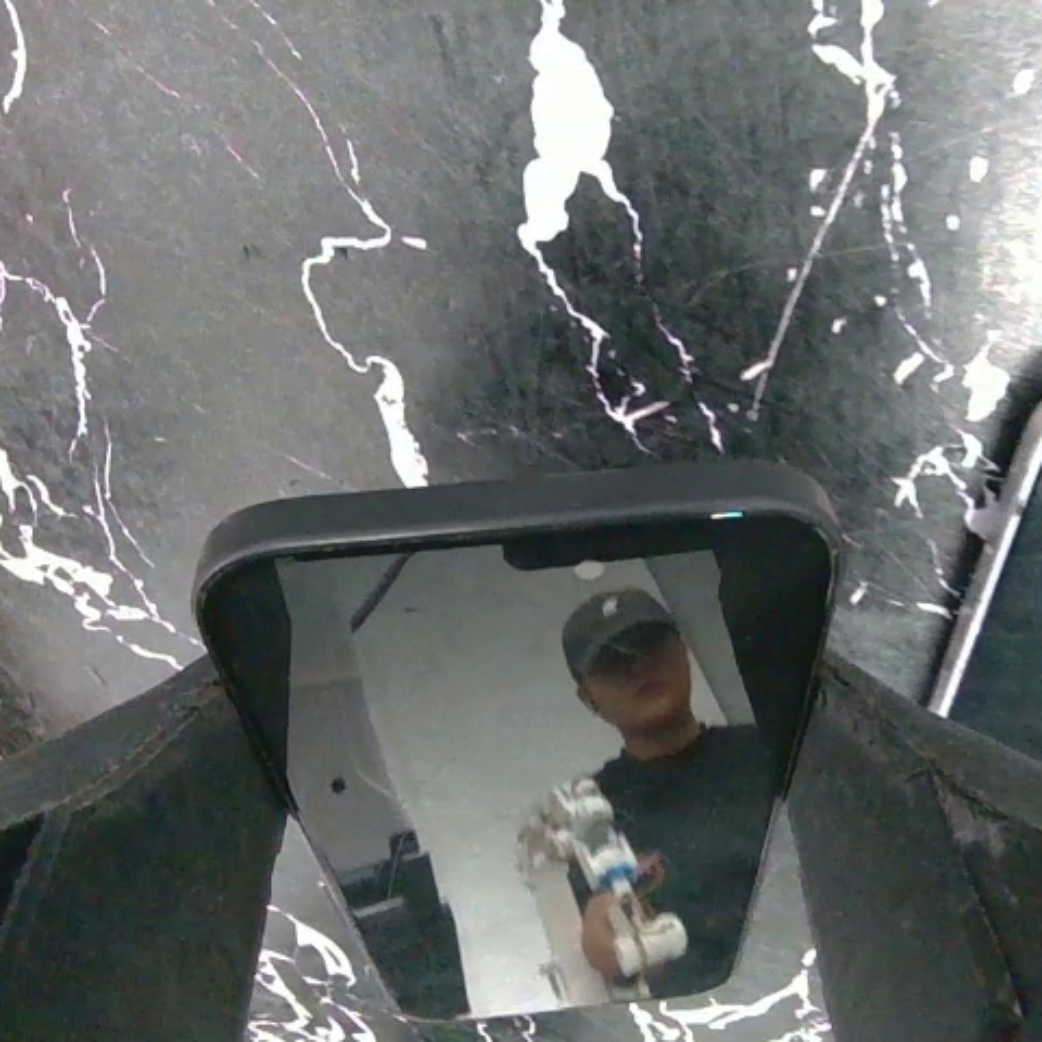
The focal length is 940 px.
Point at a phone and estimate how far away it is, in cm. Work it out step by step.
Pixel: (515, 652)
Edges: (273, 768), (805, 721)
Span in the image = √((805 − 273)² + (768 − 721)²) = 534 px
True span ≈ 6.9 cm
Depth = focal length × true span ÷ span in the image = 940 × 6.9 ÷ 534 = 12.1 cm
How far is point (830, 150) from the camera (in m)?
0.119
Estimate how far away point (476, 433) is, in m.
0.155
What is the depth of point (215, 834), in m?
0.106
